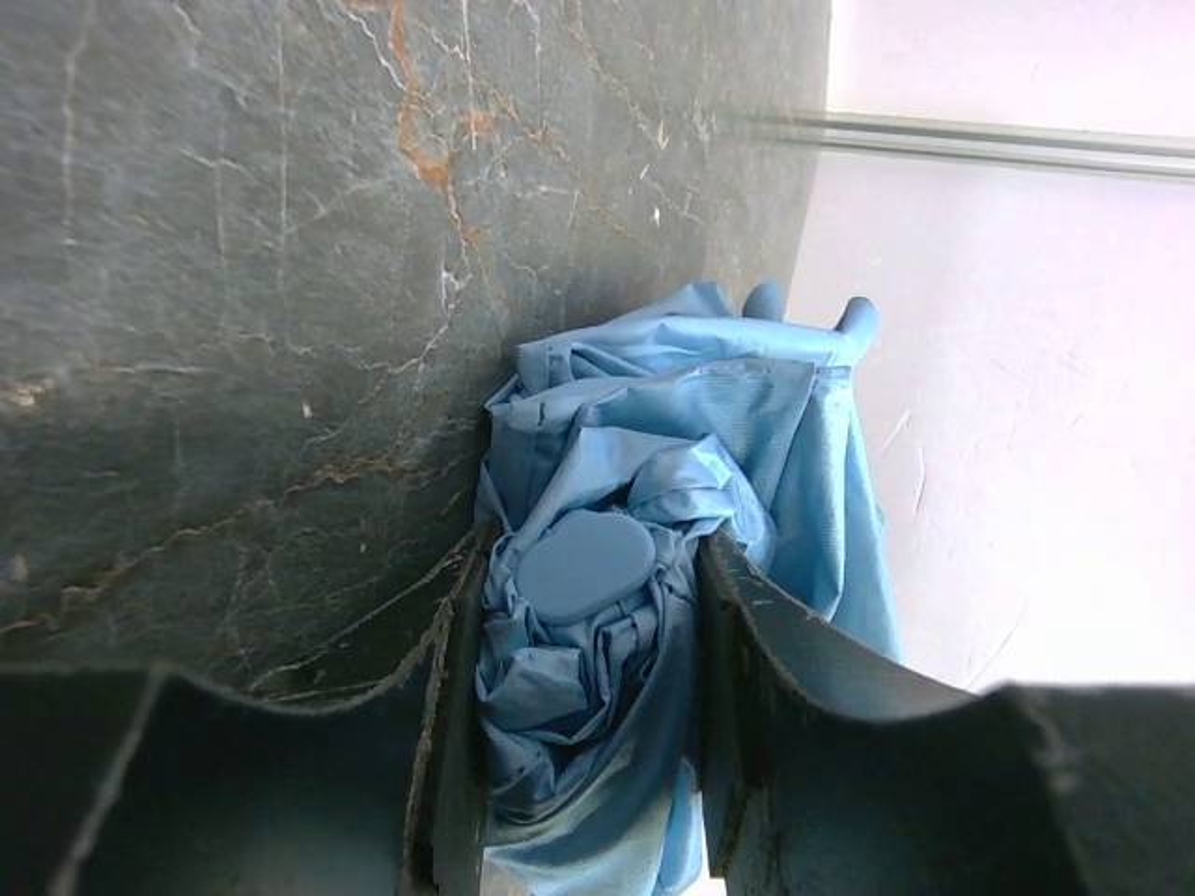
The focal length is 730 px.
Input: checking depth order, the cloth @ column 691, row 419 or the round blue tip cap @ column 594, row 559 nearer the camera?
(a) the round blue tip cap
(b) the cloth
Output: (a)
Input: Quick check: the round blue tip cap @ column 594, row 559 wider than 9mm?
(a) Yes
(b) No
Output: (a)
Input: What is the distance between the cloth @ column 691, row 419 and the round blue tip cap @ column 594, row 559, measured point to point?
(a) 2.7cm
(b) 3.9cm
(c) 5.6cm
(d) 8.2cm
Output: (b)
